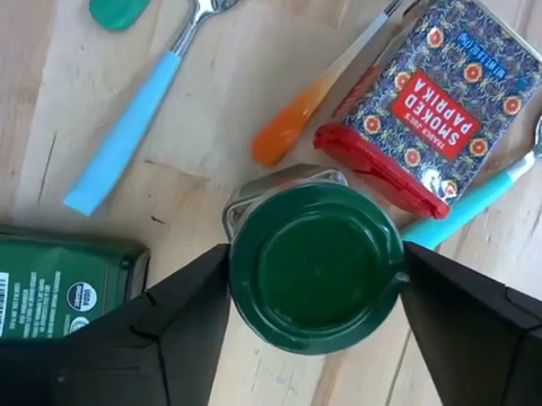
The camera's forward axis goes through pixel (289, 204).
<question>Roughly where is the round green-lidded jar relative to the camera, in cm? Use x forward, y left, z up for the axes and give x, y, z.</question>
<answer>(9.0, -0.7, -1.3)</answer>
